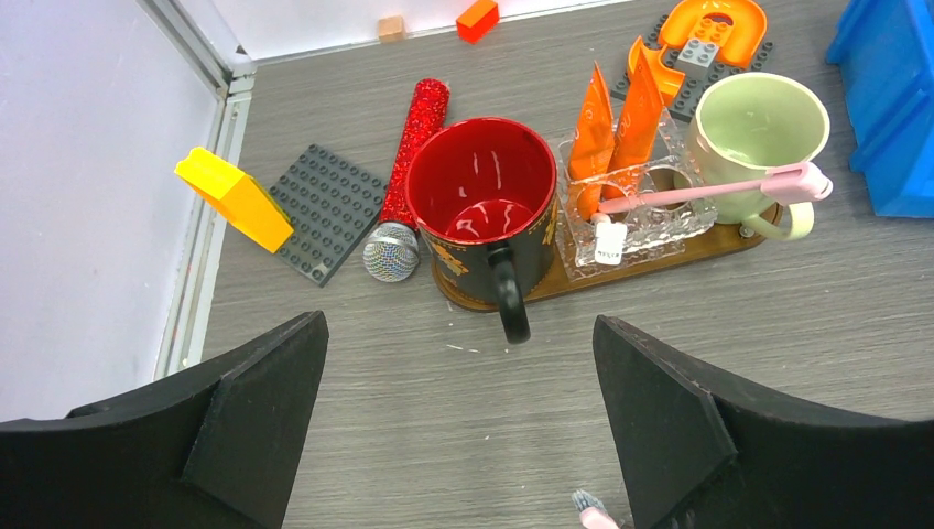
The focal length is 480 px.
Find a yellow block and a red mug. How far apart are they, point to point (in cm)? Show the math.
Yellow block: at (225, 186), depth ≈ 40.0 cm
Red mug: at (481, 201), depth ≈ 42.0 cm
Gap in the image plane ≈ 21.7 cm
Depth gap = 42.0 − 40.0 = 2.0 cm
Distance = √(gap in the image plane² + depth gap²) = √(21.7² + 2.0²) = 21.8 cm
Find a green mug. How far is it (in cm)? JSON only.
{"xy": [760, 123], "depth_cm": 37.9}
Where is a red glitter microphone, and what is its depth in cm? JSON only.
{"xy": [390, 250], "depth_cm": 41.8}
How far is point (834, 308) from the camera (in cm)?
38.3
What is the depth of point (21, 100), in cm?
39.6
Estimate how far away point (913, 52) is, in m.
0.358
